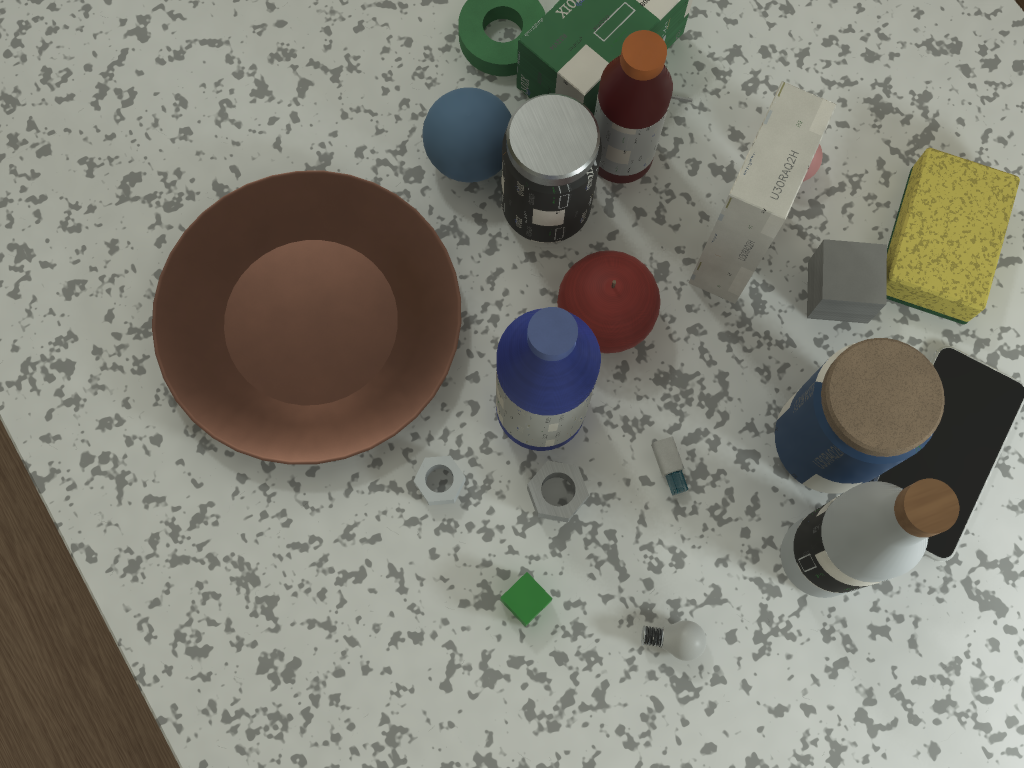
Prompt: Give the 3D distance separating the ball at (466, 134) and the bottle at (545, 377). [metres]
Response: 0.232 meters

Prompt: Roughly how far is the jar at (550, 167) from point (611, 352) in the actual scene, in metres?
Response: 0.145 meters

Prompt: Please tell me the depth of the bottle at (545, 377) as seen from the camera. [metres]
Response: 0.757 meters

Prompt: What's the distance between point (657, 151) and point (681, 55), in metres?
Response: 0.087 meters

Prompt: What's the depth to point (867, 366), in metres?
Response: 0.782 meters

